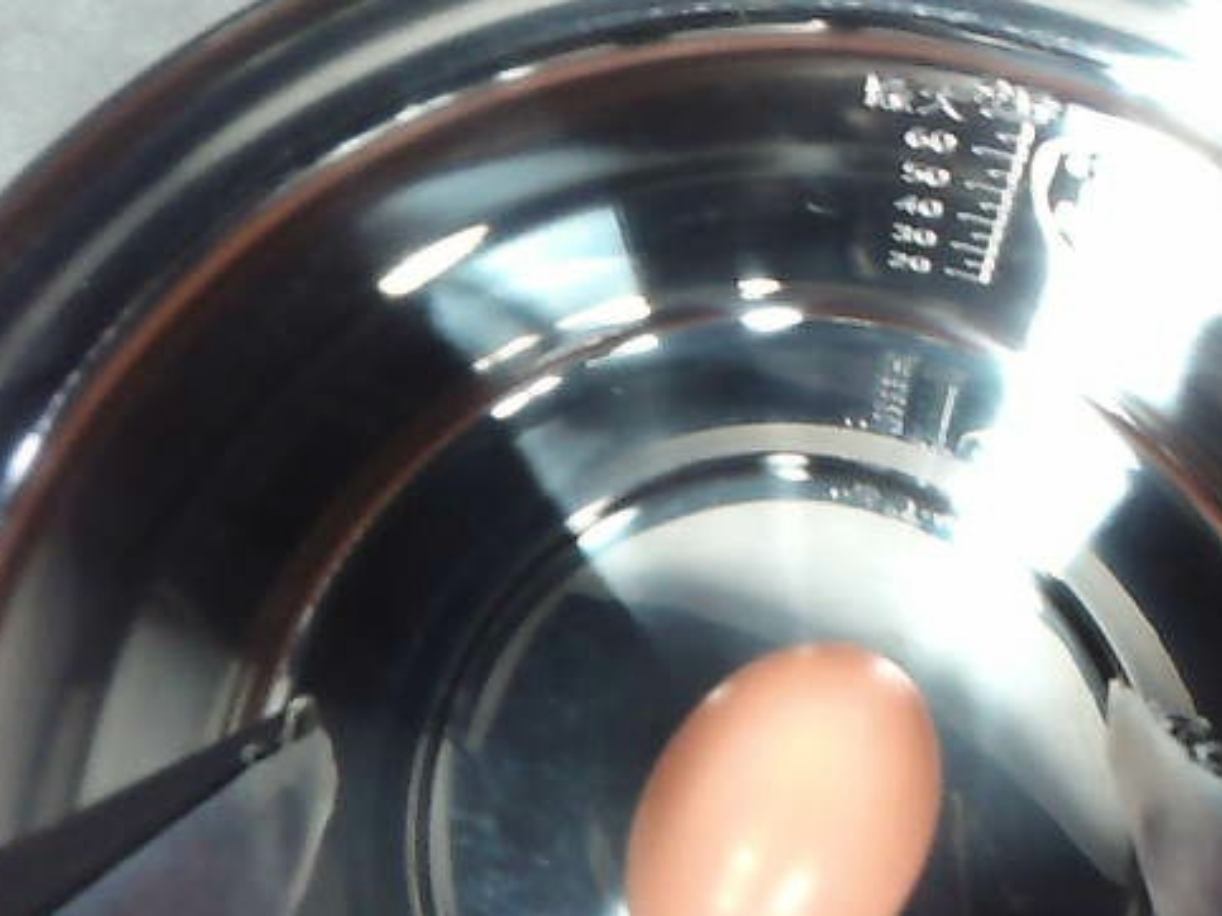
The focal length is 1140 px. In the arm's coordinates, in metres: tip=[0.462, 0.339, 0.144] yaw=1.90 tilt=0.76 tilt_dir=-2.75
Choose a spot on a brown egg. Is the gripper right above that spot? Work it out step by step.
Brown egg: at (785, 826)
Spot straight below the gripper: (739, 779)
Error right in the image ≈ 0.007 m
Error up in the image ≈ -0.007 m
Image right, in the arm's axes = (cos(yaw), sin(yaw)) = (cos(1.90), sin(1.90)) = (-0.323, 0.946)
Image up, in the arm's axes = (-sin(yaw), cos(yaw)) = (-0.946, -0.323)
Move = error right * image right + error up * image up = 0.007 * (-0.323, 0.946) + (-0.007) * (-0.946, -0.323) = (0.004, 0.009) m
Goal = tip + move = (0.462, 0.339) + (0.004, 0.009) = (0.466, 0.348) m
Distance to move = sqrt(0.004^2 + 0.009^2) = 0.010 m
Lined up (within 0.02 m)? 0.010 < 0.02, so yes
